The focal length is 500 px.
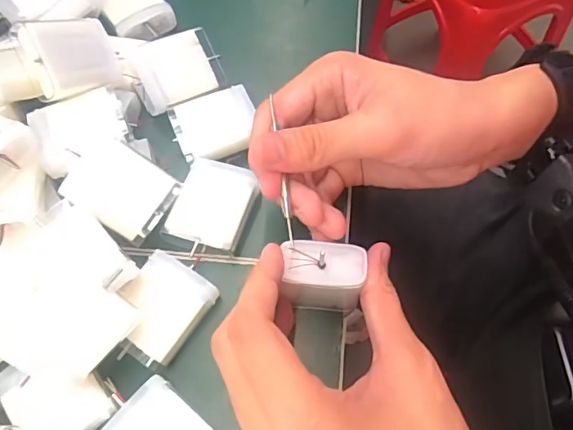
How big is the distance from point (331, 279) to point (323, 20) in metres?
0.221

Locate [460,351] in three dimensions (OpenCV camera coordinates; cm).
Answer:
(14.9, 11.7, 42.3)

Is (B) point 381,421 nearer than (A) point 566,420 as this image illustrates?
Yes

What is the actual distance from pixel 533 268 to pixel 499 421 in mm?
130

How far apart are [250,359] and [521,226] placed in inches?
12.97

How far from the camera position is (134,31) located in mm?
344

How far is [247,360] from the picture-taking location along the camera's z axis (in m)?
0.191

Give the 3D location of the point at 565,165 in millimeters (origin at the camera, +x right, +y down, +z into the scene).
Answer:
(148, -26, 263)

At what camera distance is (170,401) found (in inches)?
9.30

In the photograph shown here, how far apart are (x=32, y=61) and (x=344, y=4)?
0.219m

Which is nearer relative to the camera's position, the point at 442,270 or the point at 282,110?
the point at 282,110

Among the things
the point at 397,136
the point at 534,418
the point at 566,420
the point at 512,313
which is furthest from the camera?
the point at 512,313

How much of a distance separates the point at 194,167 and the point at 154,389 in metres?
0.121

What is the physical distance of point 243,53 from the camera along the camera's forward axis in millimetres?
348

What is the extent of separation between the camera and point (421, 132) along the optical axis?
230mm

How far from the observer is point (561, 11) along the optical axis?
91.9cm

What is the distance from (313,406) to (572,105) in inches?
8.53

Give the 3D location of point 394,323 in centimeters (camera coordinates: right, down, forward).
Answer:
(4.9, 4.9, 22.6)

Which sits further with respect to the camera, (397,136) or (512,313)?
(512,313)

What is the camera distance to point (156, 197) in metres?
0.273

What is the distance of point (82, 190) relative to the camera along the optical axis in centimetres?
26.3

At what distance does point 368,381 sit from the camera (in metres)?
0.209

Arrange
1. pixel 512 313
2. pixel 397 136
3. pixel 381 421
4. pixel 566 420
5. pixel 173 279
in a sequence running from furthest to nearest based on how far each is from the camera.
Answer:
pixel 512 313 → pixel 566 420 → pixel 173 279 → pixel 397 136 → pixel 381 421
